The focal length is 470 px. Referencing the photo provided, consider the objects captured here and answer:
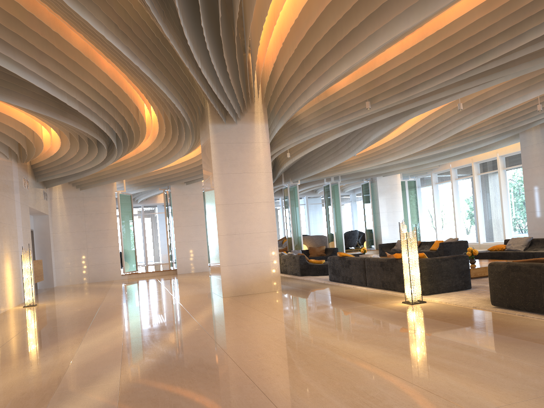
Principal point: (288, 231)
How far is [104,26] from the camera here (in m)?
5.26

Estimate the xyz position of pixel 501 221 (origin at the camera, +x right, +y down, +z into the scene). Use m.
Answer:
(8.20, -0.36, 18.10)

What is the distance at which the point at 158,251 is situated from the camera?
2578 cm

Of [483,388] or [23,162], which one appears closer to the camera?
[483,388]

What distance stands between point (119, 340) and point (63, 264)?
43.4 ft

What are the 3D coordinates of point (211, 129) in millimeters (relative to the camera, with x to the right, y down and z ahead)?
(-1561, -2050, 9533)

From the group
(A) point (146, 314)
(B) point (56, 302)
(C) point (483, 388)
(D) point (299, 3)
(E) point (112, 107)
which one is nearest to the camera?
(C) point (483, 388)

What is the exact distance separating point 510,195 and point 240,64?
42.5ft

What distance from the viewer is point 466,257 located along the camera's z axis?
7642 millimetres

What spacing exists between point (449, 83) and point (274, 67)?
3.03 metres

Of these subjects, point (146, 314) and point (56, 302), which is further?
point (56, 302)

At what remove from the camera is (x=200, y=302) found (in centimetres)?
910

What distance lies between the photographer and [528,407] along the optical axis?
2.76 metres

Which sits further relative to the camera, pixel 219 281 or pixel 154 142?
pixel 154 142

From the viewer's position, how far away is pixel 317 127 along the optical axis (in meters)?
11.0

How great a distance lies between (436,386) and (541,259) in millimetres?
2879

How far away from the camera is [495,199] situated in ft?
60.1

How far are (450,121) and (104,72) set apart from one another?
844cm

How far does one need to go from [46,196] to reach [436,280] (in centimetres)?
1441

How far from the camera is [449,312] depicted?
5951mm

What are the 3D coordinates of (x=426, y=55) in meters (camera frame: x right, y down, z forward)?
(2.22, -2.81, 7.54)

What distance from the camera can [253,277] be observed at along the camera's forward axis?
970cm

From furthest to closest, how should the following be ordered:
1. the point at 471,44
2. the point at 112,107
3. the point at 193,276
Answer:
the point at 193,276 → the point at 112,107 → the point at 471,44
